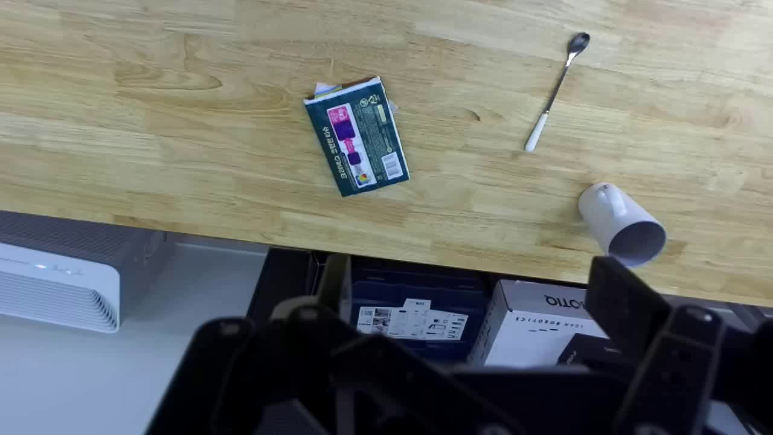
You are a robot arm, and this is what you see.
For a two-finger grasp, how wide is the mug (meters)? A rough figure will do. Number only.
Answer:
0.08
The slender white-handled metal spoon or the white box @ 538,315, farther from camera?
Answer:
white box
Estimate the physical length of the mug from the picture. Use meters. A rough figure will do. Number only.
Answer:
0.14
